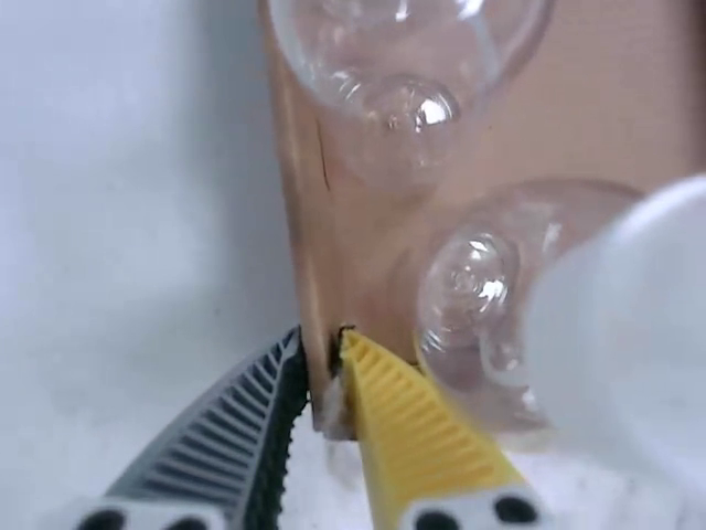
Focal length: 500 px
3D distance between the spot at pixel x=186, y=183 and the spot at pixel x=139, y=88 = 1.3 in
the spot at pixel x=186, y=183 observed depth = 6.1 in
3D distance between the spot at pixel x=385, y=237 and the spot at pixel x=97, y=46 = 4.2 in
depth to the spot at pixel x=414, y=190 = 5.8 in
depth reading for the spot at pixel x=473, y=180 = 5.8 in
